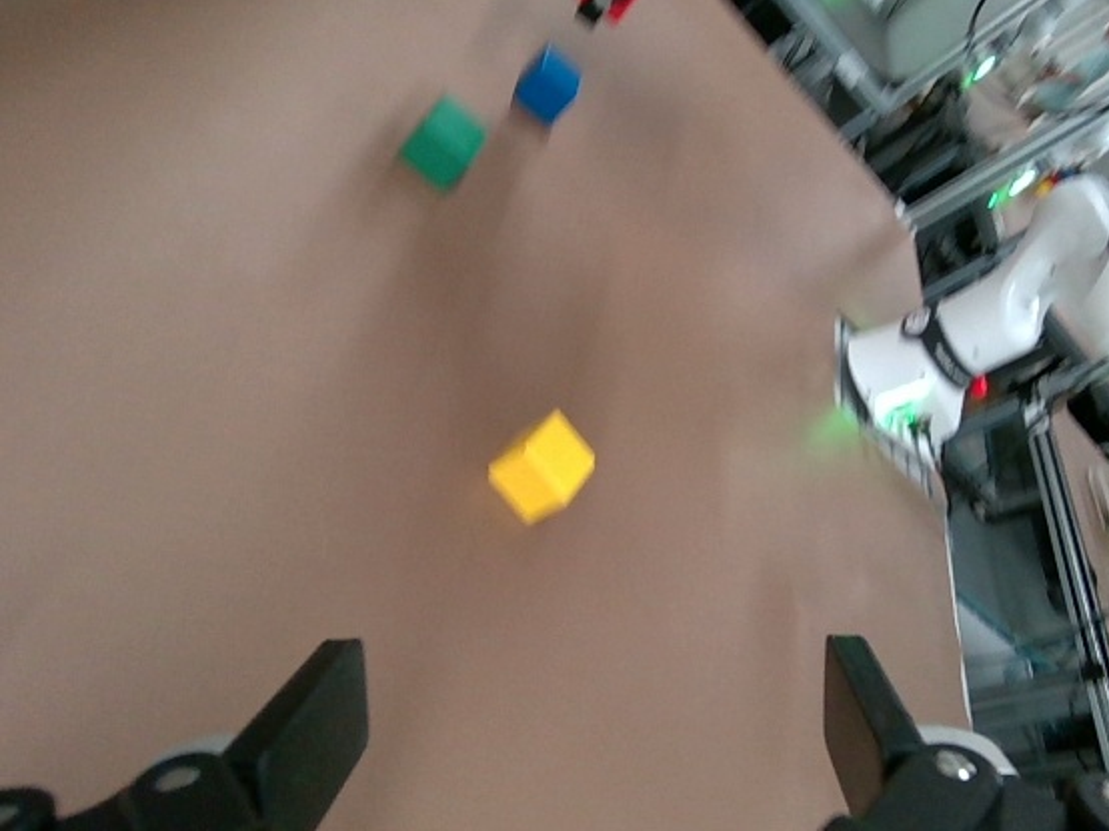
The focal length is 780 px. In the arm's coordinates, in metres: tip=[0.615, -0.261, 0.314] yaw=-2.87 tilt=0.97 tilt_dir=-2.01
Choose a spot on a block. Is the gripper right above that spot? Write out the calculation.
Block: at (541, 471)
Where the gripper would land: (151, 782)
Gap right in the picture ~ 0.186 m
Gap up in the picture ~ 0.207 m
Picture right, in the arm's axes = (cos(yaw), sin(yaw)) = (cos(-2.87), sin(-2.87)) = (-0.963, -0.268)
Picture up, in the arm's axes = (-sin(yaw), cos(yaw)) = (0.268, -0.963)
Move = gap right * picture right + gap up * picture up = 0.186 * (-0.963, -0.268) + 0.207 * (0.268, -0.963) = (-0.124, -0.249) m
Target = tip + move = (0.615, -0.261) + (-0.124, -0.249) = (0.491, -0.510) m
Length of the move = sqrt((-0.124)**2 + (-0.249)**2) = 0.278 m
Lined up (within 0.02 m)? 0.278 >= 0.02, so no
